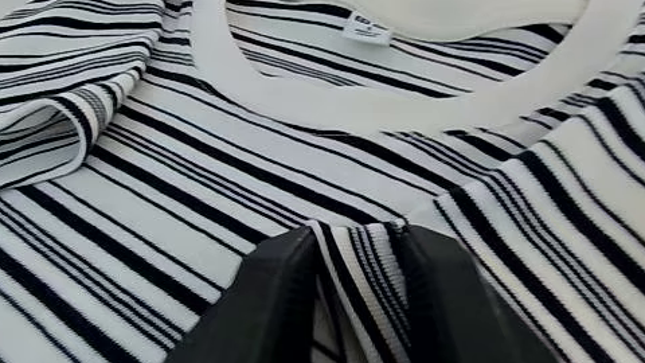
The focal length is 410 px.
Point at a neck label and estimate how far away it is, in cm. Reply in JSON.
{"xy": [368, 31], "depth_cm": 16.2}
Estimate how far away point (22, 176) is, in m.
0.136
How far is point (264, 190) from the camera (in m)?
0.125
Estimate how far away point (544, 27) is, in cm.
15.2
